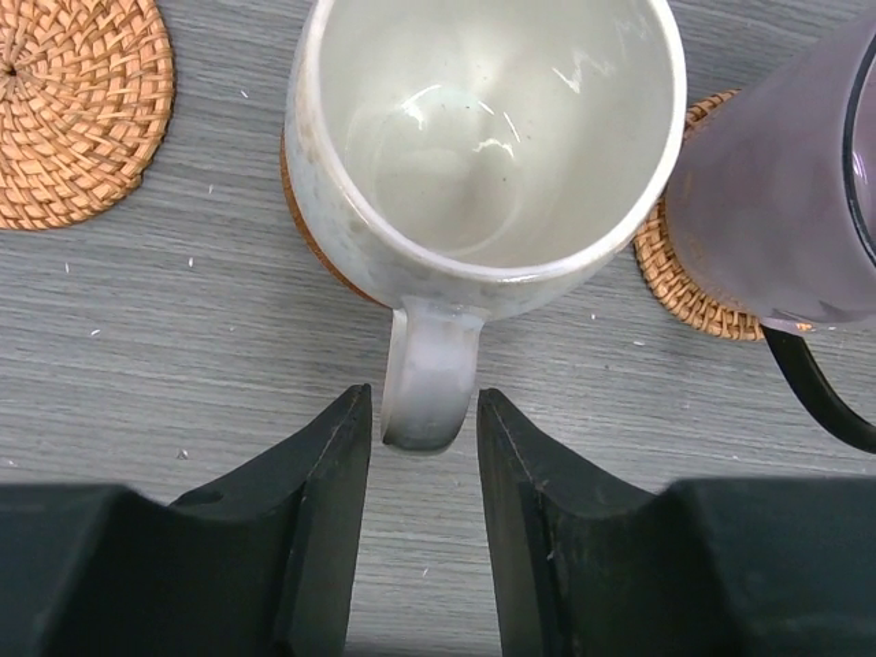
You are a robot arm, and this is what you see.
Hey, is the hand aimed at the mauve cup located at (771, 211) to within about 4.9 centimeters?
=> No.
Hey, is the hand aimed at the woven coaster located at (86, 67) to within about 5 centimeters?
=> No.
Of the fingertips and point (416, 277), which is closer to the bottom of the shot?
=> The fingertips.
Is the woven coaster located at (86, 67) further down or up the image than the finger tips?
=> Up.
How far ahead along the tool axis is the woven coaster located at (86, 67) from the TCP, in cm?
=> About 10.3 centimeters.
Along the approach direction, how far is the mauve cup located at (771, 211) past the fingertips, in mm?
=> About 32 millimeters.
